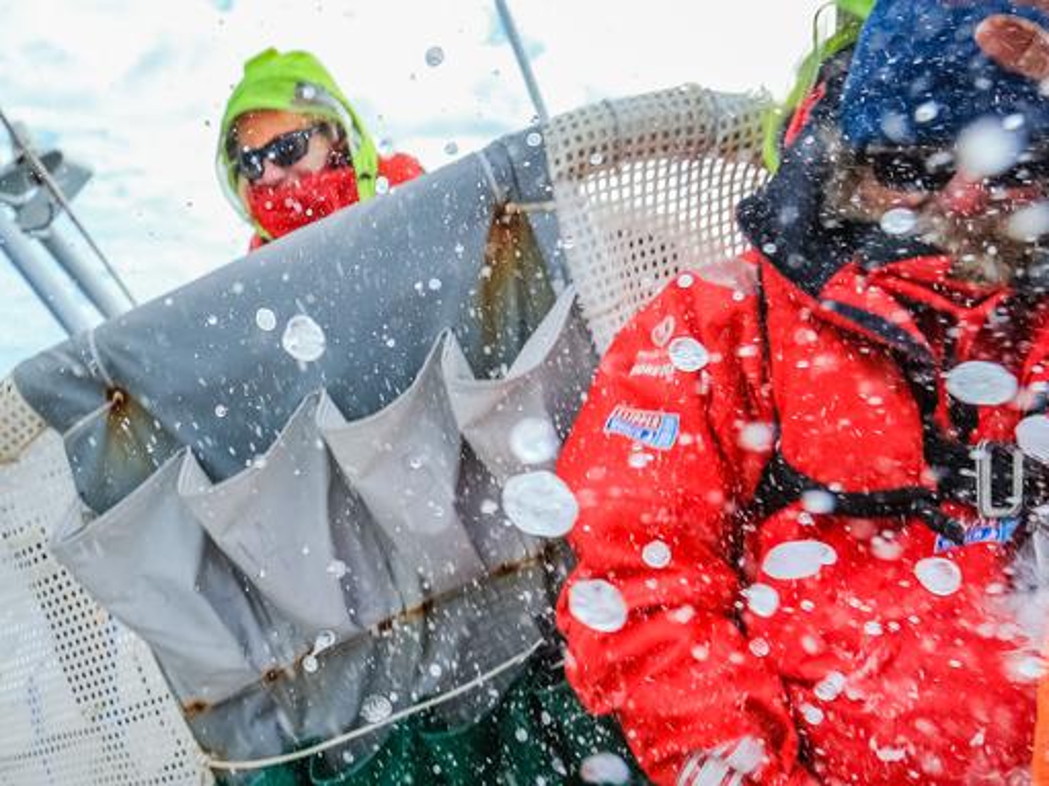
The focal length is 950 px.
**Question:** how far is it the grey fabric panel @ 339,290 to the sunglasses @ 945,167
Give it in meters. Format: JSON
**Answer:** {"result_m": 0.590}

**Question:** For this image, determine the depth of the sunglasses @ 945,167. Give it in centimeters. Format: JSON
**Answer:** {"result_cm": 66.9}

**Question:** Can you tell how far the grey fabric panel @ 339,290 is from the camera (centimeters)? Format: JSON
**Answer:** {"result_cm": 96.8}

